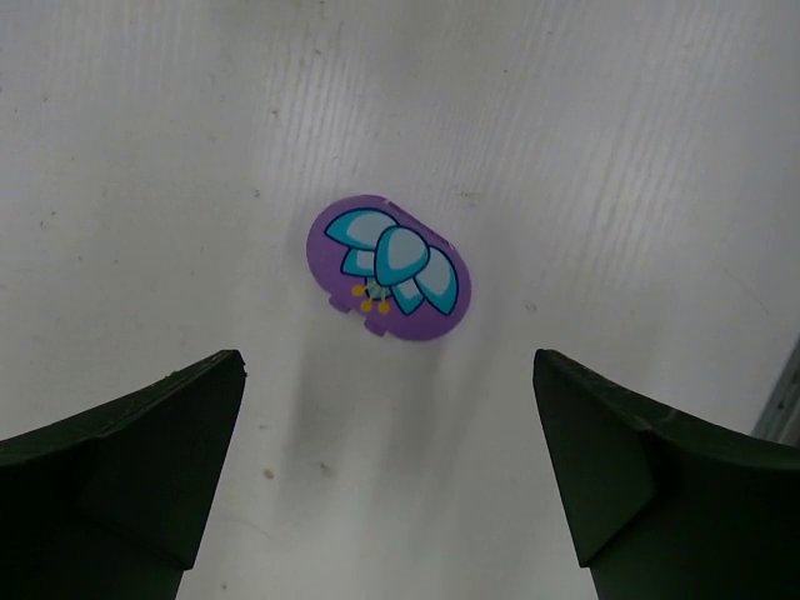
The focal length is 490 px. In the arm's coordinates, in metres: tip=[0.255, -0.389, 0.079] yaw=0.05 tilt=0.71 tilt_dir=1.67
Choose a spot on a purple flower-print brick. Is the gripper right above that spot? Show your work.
Purple flower-print brick: pixel (384, 268)
Where the gripper would land: (392, 332)
Offset right in the picture ≈ -0.002 m
Offset up in the picture ≈ 0.025 m
Picture right, in the arm's axes = (cos(yaw), sin(yaw)) = (cos(0.05), sin(0.05)) = (0.999, 0.050)
Picture up, in the arm's axes = (-sin(yaw), cos(yaw)) = (-0.050, 0.999)
Move = offset right × picture right + offset up × picture up = -0.002 × (0.999, 0.050) + 0.025 × (-0.050, 0.999) = (-0.003, 0.025) m
Target = tip + move = (0.255, -0.389) + (-0.003, 0.025) = (0.252, -0.364) m
Length of the move = √((-0.003)² + 0.025²) = 0.025 m
Lined up (within 0.02 m)? 0.025 ≥ 0.02, so no
